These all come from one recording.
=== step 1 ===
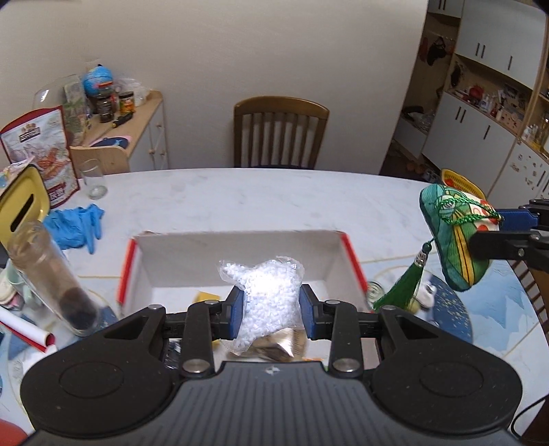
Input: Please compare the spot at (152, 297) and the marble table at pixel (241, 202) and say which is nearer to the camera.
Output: The spot at (152, 297).
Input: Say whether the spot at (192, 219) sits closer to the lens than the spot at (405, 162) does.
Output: Yes.
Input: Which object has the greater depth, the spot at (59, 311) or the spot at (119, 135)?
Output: The spot at (119, 135).
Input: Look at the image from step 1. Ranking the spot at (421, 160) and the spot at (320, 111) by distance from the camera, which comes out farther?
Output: The spot at (421, 160).
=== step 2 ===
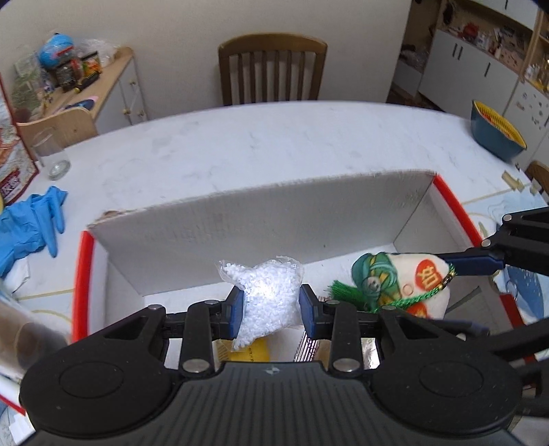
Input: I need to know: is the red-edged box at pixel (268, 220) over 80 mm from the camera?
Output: Yes.
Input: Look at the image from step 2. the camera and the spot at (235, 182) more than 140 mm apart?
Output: Yes.
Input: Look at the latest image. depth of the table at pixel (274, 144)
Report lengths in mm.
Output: 367 mm.
